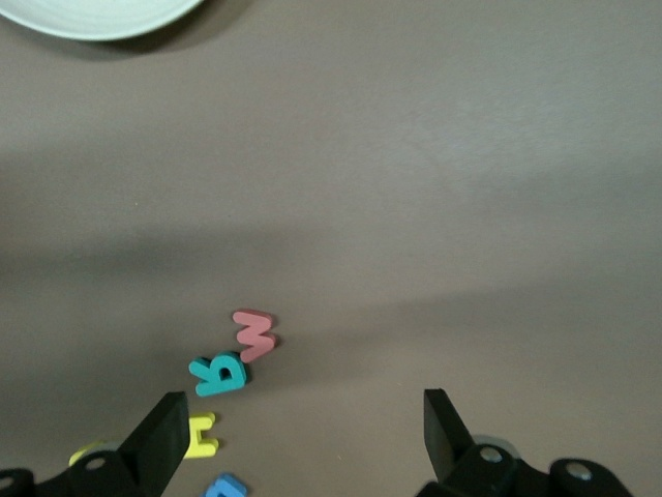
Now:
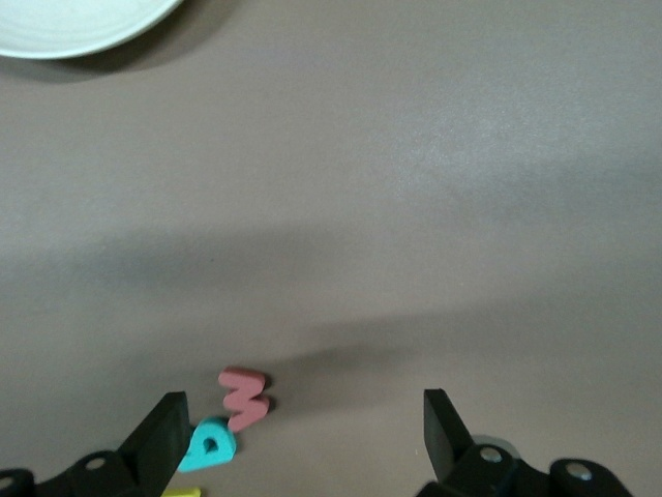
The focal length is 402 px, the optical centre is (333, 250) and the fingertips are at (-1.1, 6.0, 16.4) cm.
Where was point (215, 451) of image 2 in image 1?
[229, 380]
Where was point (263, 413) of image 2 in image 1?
[270, 347]
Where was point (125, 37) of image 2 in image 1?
[158, 26]
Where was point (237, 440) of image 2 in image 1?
[247, 371]
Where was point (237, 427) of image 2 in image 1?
[248, 358]
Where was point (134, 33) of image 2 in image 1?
[166, 23]
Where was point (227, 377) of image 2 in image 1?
[240, 315]
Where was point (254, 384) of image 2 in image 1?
[263, 322]
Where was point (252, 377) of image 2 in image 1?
[262, 316]
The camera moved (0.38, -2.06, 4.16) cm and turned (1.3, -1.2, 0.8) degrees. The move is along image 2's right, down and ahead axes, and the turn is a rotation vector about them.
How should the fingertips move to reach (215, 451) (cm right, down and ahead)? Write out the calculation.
Match in image 1: (229, 380)
Lens distortion: small
Corrected for the turn = (229, 380) rotated by (-1.3, 1.2, -0.8) degrees = (239, 391)
Parallax in y = 391 - 451 = -60 px
Pixels from centre = 391 - 250 = 141 px
Depth = (focal length · move down - pixels from centre · move ahead) / parallax = (402 · (-2.06) - 141 · 4.16) / (-60) = (-828.12 - 586.56) / (-60) = -1414.68 / (-60) = 23.6 cm
Right of the camera ≈ -7.0 cm
Down from the camera ≈ 11.9 cm
Offset = (right, down, depth) - fingertips = (-7.0, 11.9, 23.6) - (-1.1, 6.0, 16.4) = (-5.9, 5.9, 7.2) cm
If I closed now, would that point be between the fingertips? no
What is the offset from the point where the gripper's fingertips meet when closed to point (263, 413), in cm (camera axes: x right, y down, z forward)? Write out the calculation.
Match in image 1: (270, 347)
Lens distortion: small
Corrected for the turn = (270, 347) rotated by (-1.3, 1.2, -0.8) degrees = (280, 357)
Parallax in y = 357 - 413 = -56 px
Pixels from centre = 357 - 250 = 107 px
Depth = (focal length · move down - pixels from centre · move ahead) / parallax = (402 · (-2.06) - 107 · 4.16) / (-56) = (-828.12 - 445.12) / (-56) = -1273.24 / (-56) = 22.7 cm
Right of the camera = (x - centre x) · depth / focal length = (263 - 333) · 22.7 / 402 = -4.0 cm
Down from the camera = (y - centre y) · depth / focal length = (413 - 250) · 22.7 / 402 = 9.2 cm
Offset = (right, down, depth) - fingertips = (-4.0, 9.2, 22.7) - (-1.1, 6.0, 16.4) = (-2.9, 3.2, 6.3) cm
If I closed now, would that point be between the fingertips? no
